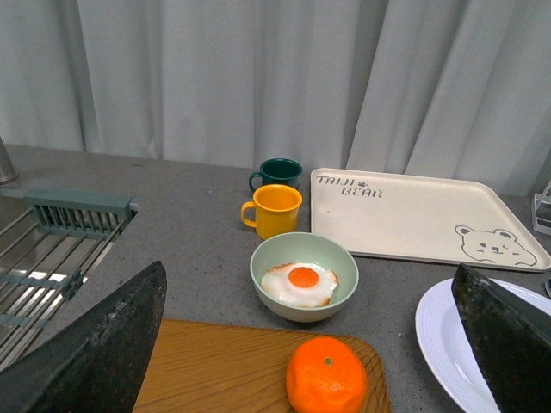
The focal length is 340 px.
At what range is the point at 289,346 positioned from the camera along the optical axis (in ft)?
1.261

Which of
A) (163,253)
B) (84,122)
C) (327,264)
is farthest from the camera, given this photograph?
(84,122)

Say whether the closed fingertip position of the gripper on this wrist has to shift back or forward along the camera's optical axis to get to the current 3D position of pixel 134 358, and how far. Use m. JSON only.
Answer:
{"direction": "back", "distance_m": 0.020}

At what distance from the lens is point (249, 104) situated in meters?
0.684

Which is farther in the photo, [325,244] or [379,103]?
[379,103]

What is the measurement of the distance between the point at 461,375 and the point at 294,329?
18.2 centimetres

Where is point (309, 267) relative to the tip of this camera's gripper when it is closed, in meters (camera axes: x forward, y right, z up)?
(0.378, 0.039, -0.056)

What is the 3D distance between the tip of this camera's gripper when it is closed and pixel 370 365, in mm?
319

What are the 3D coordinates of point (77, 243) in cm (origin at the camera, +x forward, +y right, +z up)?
(62.5, -36.1, -5.9)

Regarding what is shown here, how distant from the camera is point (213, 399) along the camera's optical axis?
33.2 cm

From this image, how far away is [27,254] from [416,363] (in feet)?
2.068

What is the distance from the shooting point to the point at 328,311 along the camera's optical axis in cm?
38.1

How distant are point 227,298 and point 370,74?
46.8cm

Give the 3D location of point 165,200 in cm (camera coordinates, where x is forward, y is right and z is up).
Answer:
(64.6, -20.5, 2.2)

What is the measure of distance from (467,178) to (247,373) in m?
0.631

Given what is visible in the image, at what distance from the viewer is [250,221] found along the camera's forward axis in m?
0.563

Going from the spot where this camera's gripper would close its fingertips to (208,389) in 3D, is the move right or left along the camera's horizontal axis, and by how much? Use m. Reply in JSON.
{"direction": "left", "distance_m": 0.075}

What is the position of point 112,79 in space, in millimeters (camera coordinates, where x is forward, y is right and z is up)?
(683, -326, 265)

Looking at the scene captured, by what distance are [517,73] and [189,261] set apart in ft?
2.131

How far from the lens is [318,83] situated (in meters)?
0.643

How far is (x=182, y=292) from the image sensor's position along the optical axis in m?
0.456

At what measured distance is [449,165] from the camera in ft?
2.348

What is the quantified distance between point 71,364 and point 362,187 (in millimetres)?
696

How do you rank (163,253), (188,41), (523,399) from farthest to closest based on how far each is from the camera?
(188,41) > (163,253) > (523,399)

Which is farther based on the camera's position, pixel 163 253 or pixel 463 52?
pixel 463 52

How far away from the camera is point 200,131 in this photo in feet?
2.402
